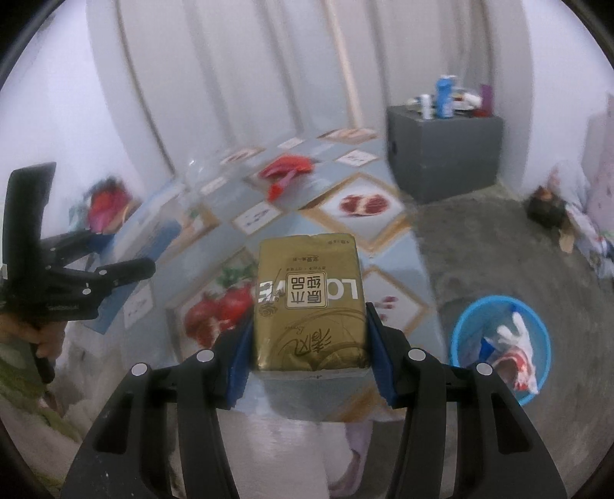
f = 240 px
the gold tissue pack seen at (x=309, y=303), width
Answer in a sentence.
The physical width of the gold tissue pack seen at (x=309, y=303) comes out to 4.9 cm.
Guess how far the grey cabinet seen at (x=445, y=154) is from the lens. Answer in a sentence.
In this image, the depth of the grey cabinet seen at (x=445, y=154) is roughly 82.5 cm.
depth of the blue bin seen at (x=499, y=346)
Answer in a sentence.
From the viewpoint of this photo, the blue bin seen at (x=499, y=346) is 33.2 cm away.
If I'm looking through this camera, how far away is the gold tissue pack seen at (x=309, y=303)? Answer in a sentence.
The range from the camera to the gold tissue pack seen at (x=309, y=303) is 10.1 cm.
